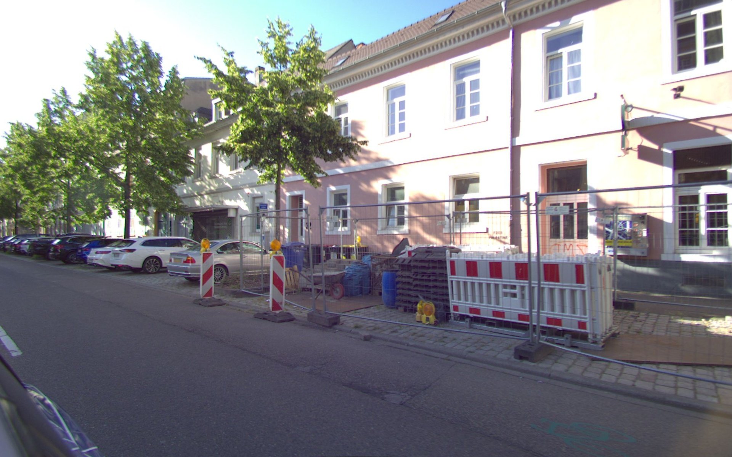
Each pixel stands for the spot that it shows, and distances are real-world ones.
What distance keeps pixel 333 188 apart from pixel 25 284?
11263mm

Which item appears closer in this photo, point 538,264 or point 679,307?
point 538,264

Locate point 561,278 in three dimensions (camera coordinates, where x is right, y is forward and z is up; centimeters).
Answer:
(273, 515, -68)

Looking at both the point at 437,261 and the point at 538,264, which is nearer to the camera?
the point at 538,264

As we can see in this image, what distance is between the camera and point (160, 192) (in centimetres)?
1912

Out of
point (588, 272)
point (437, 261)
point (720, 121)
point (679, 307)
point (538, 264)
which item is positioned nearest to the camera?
point (588, 272)

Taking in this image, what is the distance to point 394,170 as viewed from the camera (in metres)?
14.6

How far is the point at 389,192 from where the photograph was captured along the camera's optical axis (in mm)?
15398

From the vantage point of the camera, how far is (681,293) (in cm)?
903

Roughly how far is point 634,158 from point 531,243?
327 centimetres

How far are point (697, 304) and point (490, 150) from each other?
6.48m

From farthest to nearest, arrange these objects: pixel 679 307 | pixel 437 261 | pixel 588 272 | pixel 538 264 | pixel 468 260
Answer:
pixel 679 307, pixel 437 261, pixel 468 260, pixel 538 264, pixel 588 272

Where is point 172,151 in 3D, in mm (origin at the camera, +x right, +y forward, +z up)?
(-10313, 20932, 4060)

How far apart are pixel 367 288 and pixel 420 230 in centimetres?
497

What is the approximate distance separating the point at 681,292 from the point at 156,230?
32.0 meters

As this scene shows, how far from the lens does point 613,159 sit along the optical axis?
9.95 m

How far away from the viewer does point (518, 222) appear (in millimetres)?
11515

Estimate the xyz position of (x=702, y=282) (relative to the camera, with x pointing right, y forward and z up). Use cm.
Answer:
(797, 885, -126)

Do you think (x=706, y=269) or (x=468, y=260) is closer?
(x=468, y=260)

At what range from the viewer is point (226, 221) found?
24221 mm

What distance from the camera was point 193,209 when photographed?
73.6 feet

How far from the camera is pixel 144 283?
12837 mm

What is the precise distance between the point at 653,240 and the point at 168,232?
93.2 ft
